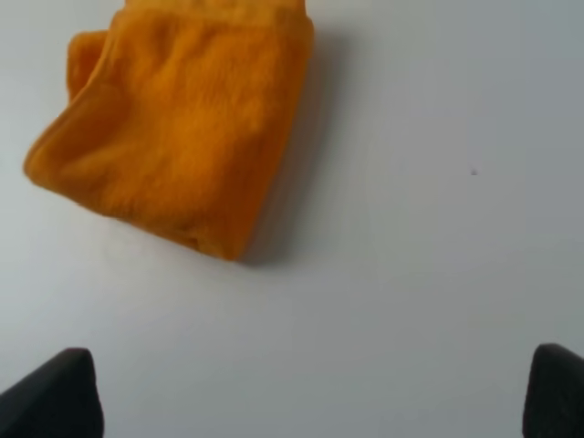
<question>how far to the towel at column 169, row 137 from the fingertips
In inches, please.</question>
<answer>11.6 inches</answer>
